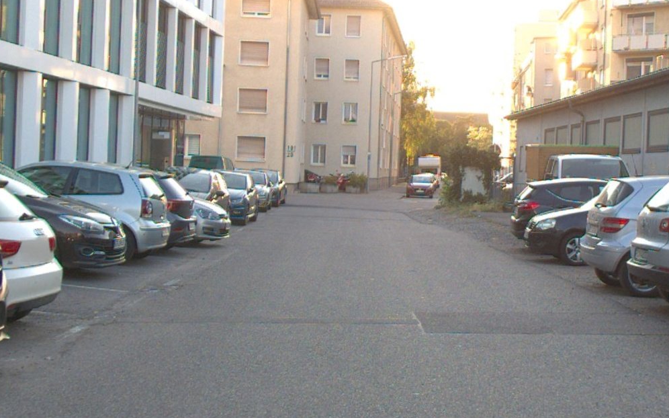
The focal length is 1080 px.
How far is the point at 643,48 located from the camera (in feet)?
224

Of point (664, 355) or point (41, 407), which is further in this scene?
point (664, 355)

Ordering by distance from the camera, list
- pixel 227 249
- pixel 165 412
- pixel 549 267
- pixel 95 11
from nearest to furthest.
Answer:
pixel 165 412 < pixel 549 267 < pixel 227 249 < pixel 95 11

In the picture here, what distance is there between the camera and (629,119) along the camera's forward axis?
98.5ft

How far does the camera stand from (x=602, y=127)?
3280 cm

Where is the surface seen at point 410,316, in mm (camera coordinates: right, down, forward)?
(823, 1100, 11649)

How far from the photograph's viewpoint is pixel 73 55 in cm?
2912

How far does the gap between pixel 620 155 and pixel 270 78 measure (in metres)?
41.0

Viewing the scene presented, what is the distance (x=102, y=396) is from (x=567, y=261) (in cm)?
1359

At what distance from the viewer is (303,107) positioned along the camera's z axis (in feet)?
241

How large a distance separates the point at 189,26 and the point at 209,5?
10.2ft

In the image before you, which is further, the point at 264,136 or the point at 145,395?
the point at 264,136

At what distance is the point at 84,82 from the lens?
1180 inches

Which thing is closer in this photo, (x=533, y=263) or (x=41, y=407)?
(x=41, y=407)

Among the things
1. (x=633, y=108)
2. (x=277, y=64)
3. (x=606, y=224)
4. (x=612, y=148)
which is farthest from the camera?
(x=277, y=64)

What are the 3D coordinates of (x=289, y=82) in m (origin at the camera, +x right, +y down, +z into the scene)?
(-2.68, -7.33, 65.69)

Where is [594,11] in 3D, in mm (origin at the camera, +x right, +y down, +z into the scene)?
(18862, -13674, 77513)

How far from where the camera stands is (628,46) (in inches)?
2716

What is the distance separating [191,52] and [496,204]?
13.0 m

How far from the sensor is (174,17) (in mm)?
39619

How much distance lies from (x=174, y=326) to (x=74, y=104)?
19.7 metres

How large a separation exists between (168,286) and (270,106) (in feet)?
169

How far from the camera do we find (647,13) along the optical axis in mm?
69443
